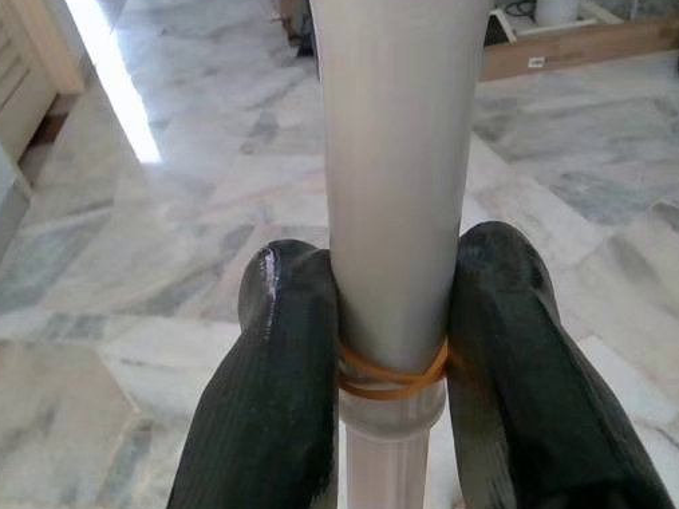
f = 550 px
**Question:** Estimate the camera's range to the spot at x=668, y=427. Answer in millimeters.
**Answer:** 845 millimeters

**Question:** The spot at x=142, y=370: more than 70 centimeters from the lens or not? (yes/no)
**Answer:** yes

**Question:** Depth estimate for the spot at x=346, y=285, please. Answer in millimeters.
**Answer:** 84 millimeters

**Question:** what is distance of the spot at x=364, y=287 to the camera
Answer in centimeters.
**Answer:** 8.2 centimeters

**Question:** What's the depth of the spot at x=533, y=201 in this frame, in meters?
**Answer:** 1.260 meters

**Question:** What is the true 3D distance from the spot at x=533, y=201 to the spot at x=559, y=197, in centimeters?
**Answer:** 6.1 centimeters

